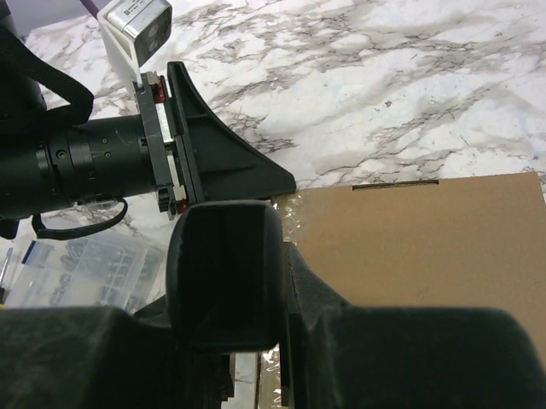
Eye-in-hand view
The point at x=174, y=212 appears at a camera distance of 8.7 in.
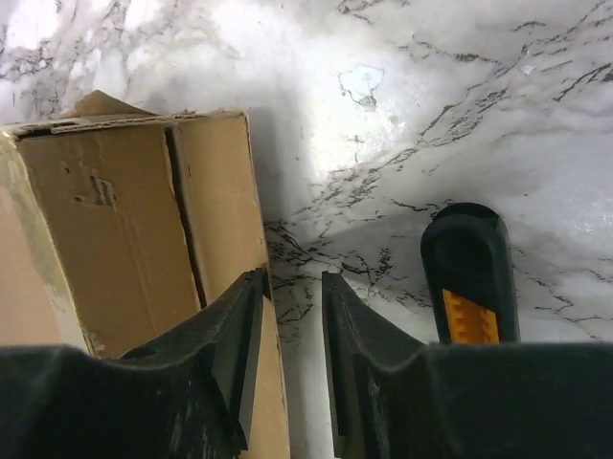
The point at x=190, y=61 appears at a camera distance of 6.2 in.
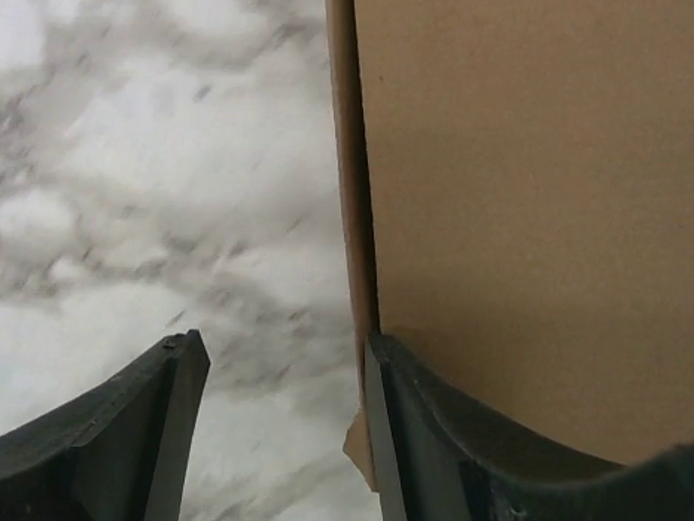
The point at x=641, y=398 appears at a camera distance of 5.7 in.
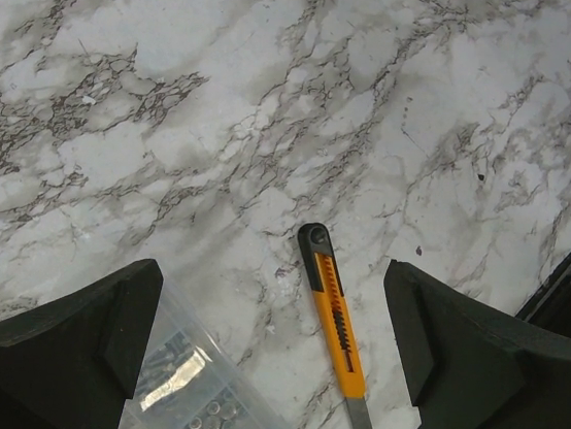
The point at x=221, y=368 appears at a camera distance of 12.4 in.
